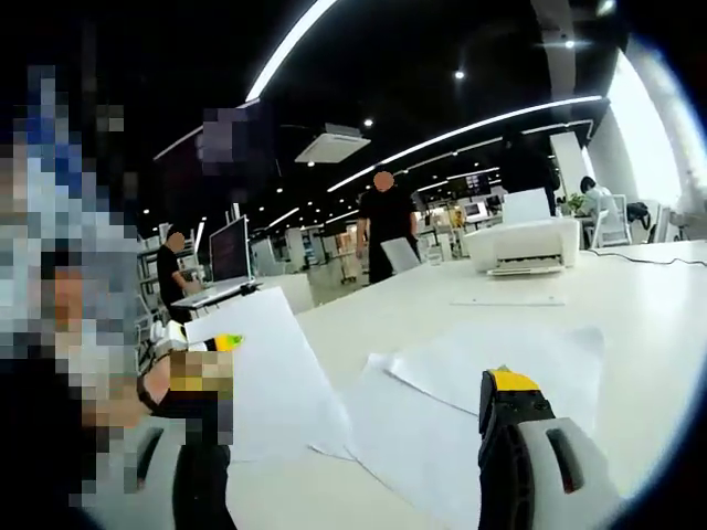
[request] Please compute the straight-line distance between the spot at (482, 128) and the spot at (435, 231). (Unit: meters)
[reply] 2.73 metres
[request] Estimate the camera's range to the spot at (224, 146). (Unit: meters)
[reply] 0.72 metres
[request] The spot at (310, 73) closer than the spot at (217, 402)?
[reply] No
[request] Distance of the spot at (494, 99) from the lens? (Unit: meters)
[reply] 2.49 metres
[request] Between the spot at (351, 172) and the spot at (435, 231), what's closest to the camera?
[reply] The spot at (435, 231)
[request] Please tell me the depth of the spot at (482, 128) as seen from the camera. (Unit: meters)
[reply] 3.73 metres
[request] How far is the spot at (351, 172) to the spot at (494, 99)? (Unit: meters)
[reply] 3.46 metres
